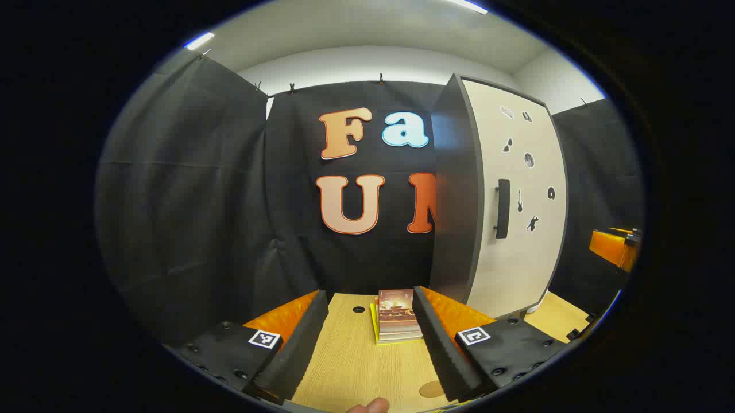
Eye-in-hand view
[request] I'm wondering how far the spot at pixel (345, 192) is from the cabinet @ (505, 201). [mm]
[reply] Approx. 707 millimeters.
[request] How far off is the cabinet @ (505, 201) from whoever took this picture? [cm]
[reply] Approx. 31.1 centimeters.
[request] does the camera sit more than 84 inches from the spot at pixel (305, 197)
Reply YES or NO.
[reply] NO.
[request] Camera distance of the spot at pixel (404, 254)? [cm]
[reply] Approx. 87.7 centimeters.
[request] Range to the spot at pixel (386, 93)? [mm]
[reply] Approx. 872 millimeters.
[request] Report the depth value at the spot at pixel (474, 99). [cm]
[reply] Approx. 33.9 centimeters.
